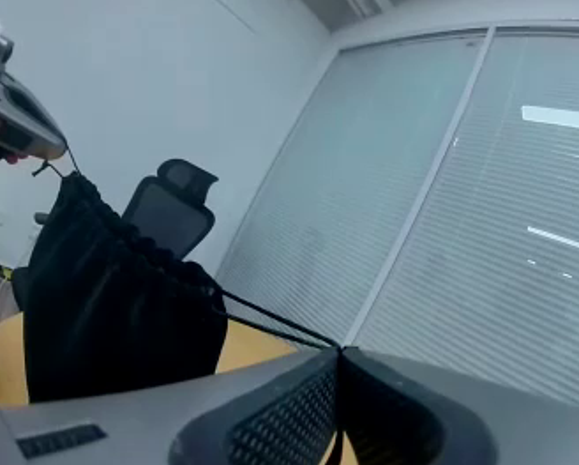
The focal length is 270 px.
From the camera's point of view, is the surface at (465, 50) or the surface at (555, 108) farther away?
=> The surface at (465, 50).
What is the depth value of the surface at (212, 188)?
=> About 1.64 meters.
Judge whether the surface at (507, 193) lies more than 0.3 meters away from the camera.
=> Yes.
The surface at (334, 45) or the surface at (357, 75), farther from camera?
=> The surface at (334, 45).
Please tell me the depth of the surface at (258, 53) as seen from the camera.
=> About 1.56 meters.
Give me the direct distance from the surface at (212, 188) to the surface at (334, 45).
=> About 1.36 meters.
